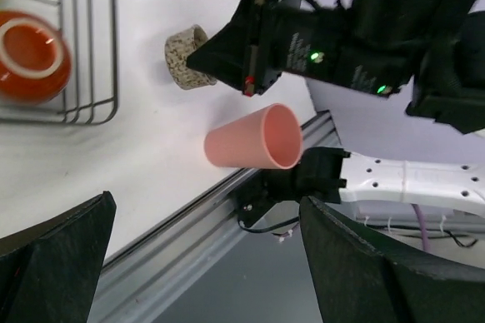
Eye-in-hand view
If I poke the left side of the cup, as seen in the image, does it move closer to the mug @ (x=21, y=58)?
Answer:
no
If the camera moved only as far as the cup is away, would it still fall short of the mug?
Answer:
no
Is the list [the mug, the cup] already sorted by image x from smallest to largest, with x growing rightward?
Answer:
yes
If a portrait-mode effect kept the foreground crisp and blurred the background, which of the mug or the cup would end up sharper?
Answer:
the mug
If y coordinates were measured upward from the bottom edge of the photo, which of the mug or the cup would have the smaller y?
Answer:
the cup
